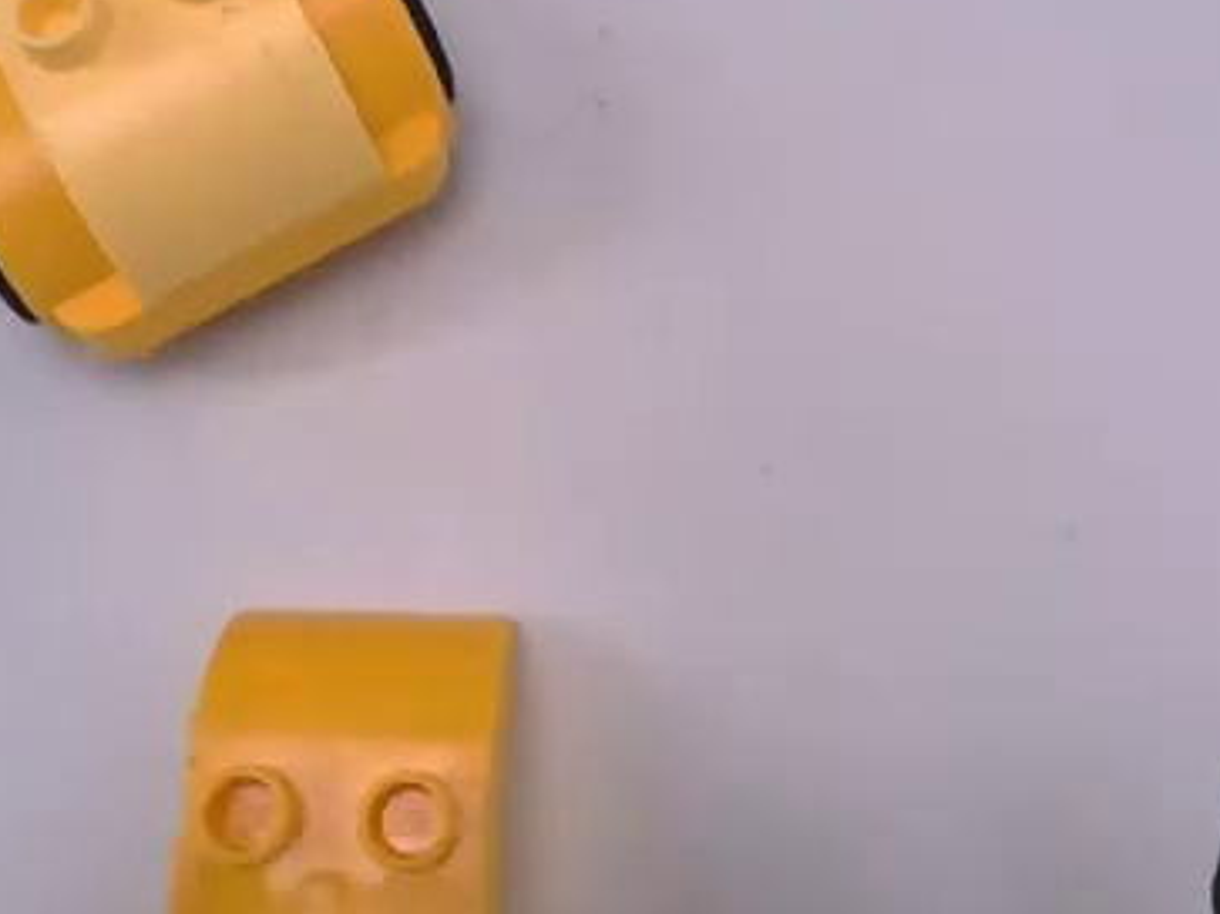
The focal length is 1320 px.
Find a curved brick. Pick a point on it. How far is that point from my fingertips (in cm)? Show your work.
Where the fingertips would meet: pixel (584, 851), depth ≈ 9.5 cm
Curved brick: pixel (341, 895), depth ≈ 12.5 cm
Forward = object depth − fingertip depth = 12.5 − 9.5 = 3.0 cm
Right of the fingertips ≈ -2.3 cm
Down from the fingertips ≈ 1.5 cm
Total distance = √(forward² + right² + down²) = √(3.0² + (-2.3)² + 1.5²) = 4.1 cm
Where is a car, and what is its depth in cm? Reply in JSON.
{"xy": [119, 1], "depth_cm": 14.5}
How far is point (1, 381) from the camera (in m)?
0.17
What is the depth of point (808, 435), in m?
0.17
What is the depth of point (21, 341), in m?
0.17
